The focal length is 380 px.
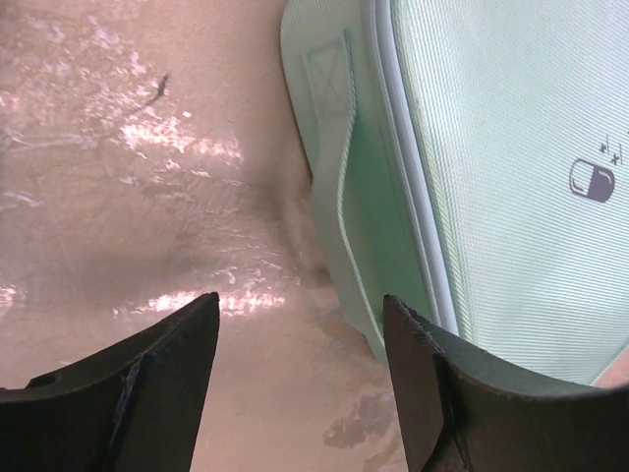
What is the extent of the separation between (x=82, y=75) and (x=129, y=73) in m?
0.018

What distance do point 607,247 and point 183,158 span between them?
223 millimetres

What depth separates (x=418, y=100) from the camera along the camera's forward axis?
0.129 meters

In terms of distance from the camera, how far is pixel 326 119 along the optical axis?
16.3 cm

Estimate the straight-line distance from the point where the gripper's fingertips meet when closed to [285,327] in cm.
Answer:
8.4

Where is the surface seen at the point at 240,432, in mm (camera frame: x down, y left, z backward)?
(113, 47, -224)

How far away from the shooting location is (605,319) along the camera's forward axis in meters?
0.215

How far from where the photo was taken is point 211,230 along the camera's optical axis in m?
0.194

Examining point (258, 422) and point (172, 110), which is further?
point (258, 422)

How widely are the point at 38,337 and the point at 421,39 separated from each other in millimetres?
195

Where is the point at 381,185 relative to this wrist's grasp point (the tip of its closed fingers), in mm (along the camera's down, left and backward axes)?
(-45, -32, -1)

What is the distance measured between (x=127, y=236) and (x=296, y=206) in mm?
87

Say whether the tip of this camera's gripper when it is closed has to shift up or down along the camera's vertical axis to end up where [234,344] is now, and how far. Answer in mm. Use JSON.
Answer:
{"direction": "down", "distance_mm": 34}

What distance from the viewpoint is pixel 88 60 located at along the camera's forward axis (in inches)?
6.16

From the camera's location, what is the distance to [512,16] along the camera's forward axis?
0.143 meters

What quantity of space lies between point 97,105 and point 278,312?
5.34 inches

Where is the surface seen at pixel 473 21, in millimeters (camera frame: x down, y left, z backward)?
(-77, -54, -134)

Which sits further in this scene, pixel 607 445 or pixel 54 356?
pixel 54 356

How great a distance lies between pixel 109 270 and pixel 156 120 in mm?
72

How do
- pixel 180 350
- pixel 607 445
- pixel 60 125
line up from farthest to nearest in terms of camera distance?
pixel 60 125 → pixel 180 350 → pixel 607 445

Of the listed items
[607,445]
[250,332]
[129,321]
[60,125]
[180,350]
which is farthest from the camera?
[250,332]

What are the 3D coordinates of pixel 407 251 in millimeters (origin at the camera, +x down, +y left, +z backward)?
(5, -35, -154)

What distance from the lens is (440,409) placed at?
0.080 metres

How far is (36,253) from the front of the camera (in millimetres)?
160

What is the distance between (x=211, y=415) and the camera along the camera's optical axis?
213mm

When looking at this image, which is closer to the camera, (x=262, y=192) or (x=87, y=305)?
(x=87, y=305)

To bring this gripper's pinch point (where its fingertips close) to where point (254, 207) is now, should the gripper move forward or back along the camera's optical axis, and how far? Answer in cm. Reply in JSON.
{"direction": "forward", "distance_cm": 5.5}
